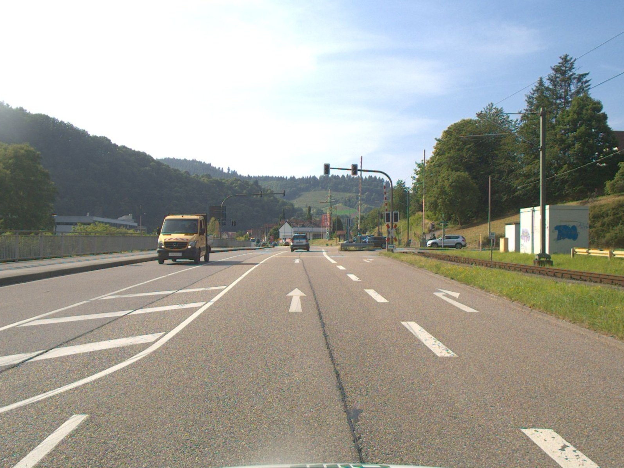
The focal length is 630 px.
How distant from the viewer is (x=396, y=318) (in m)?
10.9

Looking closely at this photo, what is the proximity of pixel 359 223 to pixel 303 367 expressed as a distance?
182ft

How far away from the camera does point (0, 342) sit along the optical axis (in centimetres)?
805

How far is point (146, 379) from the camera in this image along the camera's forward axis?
20.9 ft

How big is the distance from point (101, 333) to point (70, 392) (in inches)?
132

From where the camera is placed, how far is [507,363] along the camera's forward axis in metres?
7.22

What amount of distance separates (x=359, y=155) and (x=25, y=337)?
5552cm

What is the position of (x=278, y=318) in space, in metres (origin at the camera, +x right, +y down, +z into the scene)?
(-0.58, 1.38, 10.87)

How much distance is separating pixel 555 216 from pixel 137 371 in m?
35.8

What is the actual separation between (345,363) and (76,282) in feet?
41.6

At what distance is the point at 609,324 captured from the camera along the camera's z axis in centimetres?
903

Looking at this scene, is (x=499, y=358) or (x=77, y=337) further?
(x=77, y=337)

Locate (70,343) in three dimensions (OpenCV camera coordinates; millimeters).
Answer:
(-3147, 1364, 8192)

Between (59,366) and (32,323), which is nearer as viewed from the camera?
(59,366)

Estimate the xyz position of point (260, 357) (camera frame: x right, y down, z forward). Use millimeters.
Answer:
(-620, 1417, 7614)

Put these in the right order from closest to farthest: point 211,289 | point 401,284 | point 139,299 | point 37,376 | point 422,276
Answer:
1. point 37,376
2. point 139,299
3. point 211,289
4. point 401,284
5. point 422,276

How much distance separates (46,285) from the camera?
16.8 meters

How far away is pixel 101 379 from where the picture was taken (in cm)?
625

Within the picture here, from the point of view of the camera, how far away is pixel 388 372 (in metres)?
6.82

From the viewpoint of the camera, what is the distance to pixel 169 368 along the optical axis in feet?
22.4

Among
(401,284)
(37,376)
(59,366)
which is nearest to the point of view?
(37,376)

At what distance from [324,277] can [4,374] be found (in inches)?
557
